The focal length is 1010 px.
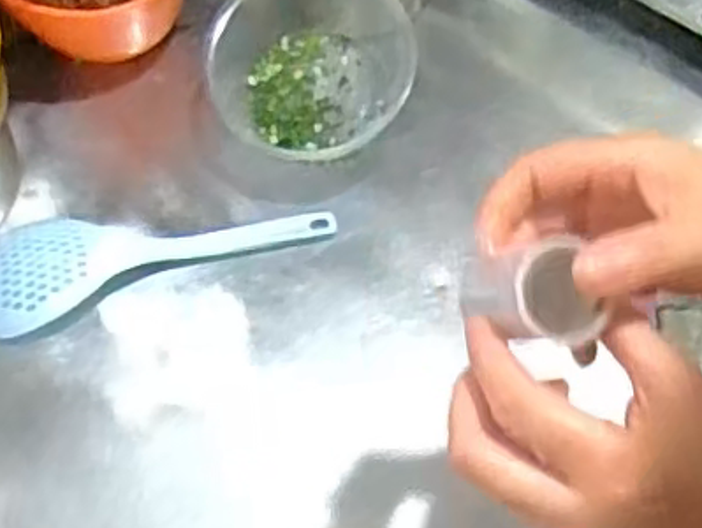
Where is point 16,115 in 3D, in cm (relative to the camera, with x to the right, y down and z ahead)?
(-24.8, -11.1, 75.4)

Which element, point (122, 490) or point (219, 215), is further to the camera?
point (219, 215)

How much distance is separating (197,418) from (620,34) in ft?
1.467

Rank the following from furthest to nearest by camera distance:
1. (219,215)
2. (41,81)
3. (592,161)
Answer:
(41,81) → (219,215) → (592,161)

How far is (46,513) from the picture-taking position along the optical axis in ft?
2.000

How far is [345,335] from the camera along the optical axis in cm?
66.3

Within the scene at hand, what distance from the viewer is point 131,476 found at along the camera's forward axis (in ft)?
2.022

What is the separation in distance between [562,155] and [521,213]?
28 mm

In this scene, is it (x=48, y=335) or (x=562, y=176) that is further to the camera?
(x=48, y=335)

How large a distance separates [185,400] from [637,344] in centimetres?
35.4

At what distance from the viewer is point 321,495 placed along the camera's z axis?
0.616m

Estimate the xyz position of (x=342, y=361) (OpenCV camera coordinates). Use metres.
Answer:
(-0.006, 0.063, 0.655)

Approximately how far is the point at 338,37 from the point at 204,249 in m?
0.197

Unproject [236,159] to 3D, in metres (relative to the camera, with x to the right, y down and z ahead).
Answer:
(-0.082, -0.075, 0.726)

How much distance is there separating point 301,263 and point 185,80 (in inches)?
6.79

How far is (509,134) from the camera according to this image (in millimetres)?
754

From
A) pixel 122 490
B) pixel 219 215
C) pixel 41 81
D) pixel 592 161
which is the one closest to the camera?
pixel 592 161

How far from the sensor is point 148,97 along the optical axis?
0.741 meters

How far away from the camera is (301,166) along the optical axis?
28.57 inches

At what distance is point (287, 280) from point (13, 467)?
20.7 cm

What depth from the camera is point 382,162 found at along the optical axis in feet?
2.402

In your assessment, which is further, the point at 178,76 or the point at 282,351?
the point at 178,76

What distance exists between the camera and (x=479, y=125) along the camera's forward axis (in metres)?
0.757
